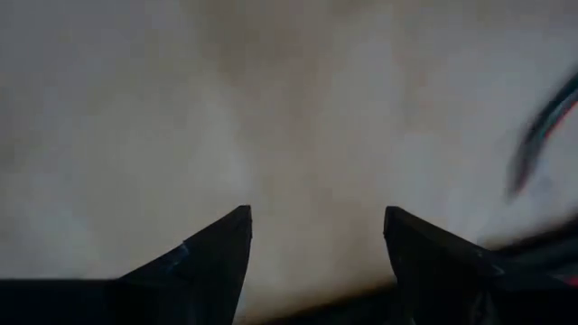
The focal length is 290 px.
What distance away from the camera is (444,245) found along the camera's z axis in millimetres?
72

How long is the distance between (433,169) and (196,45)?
0.22m

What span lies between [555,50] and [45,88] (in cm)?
36.5

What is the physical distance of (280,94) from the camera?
7.96 inches

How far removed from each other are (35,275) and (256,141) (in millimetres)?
206

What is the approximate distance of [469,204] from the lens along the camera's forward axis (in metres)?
0.30

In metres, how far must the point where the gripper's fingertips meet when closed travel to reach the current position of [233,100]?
0.12

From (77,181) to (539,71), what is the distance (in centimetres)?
36.6

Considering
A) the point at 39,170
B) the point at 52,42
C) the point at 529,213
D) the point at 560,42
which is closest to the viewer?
the point at 52,42

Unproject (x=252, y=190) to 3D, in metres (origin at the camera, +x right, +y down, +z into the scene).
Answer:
(-0.030, 0.022, 0.234)

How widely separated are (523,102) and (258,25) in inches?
9.23

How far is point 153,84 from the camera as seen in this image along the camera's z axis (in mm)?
182

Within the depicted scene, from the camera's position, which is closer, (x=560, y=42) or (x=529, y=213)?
(x=560, y=42)

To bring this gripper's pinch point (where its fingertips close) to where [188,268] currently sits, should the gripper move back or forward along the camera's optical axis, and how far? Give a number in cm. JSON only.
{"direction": "back", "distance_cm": 4.9}

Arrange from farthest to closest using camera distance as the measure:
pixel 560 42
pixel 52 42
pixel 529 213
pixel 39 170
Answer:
pixel 529 213 → pixel 560 42 → pixel 39 170 → pixel 52 42

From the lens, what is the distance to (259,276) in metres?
0.28

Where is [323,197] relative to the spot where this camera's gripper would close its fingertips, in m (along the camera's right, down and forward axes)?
(0.019, 0.010, 0.144)

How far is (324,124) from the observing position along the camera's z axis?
22.0 cm

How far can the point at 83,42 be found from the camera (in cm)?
16.4

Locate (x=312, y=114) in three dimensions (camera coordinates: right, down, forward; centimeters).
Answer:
(1.7, -3.6, 21.4)

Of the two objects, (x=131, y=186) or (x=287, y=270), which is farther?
(x=287, y=270)

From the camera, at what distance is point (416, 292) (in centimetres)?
8.4

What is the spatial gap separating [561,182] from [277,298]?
32.7 cm

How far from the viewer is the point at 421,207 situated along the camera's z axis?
0.932 ft

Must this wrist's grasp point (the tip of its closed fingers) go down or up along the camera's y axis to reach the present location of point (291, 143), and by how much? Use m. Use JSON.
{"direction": "up", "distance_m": 0.034}

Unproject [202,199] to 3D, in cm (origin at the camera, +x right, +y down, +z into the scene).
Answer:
(-6.8, 2.8, 22.9)

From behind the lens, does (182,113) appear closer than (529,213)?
Yes
